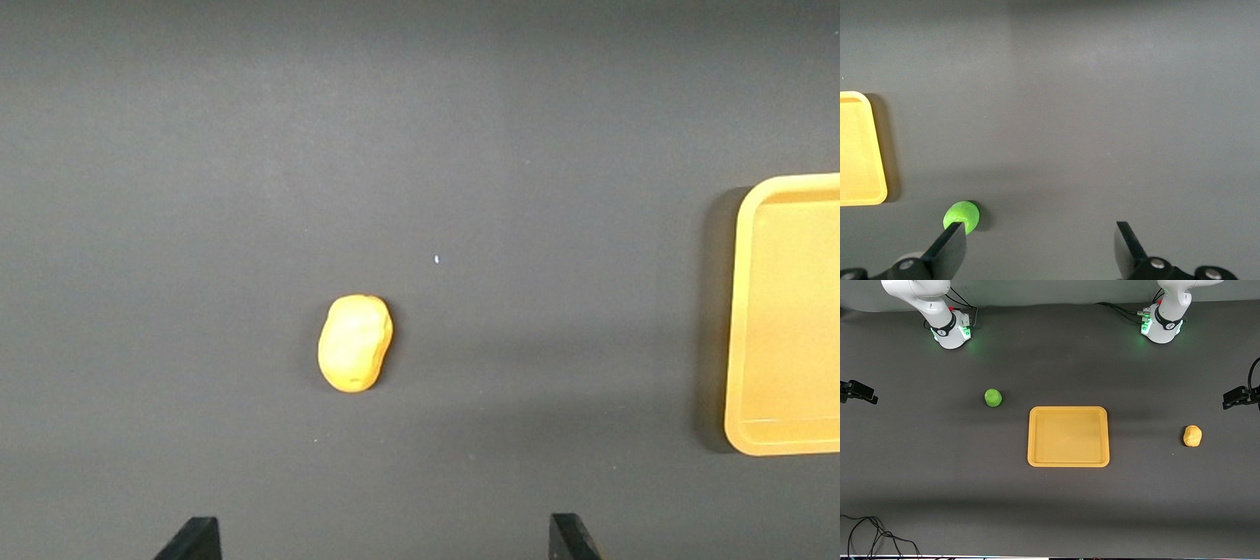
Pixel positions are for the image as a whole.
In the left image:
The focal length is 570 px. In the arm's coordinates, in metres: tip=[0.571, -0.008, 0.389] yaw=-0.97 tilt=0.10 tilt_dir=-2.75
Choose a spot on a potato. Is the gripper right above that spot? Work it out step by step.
Potato: at (355, 344)
Going straight down, the gripper lands at: (419, 327)
Error right in the image ≈ -0.057 m
Error up in the image ≈ -0.007 m
Image right, in the arm's axes = (cos(yaw), sin(yaw)) = (cos(-0.97), sin(-0.97)) = (0.565, -0.825)
Image up, in the arm's axes = (-sin(yaw), cos(yaw)) = (0.825, 0.565)
Move = error right × image right + error up × image up = -0.057 × (0.565, -0.825) + (-0.007) × (0.825, 0.565) = (-0.038, 0.043) m
New position = tip + move = (0.571, -0.008) + (-0.038, 0.043) = (0.533, 0.035) m
Distance to move = √((-0.038)² + 0.043²) = 0.057 m
Lined up (within 0.02 m)? 0.057 ≥ 0.02, so no
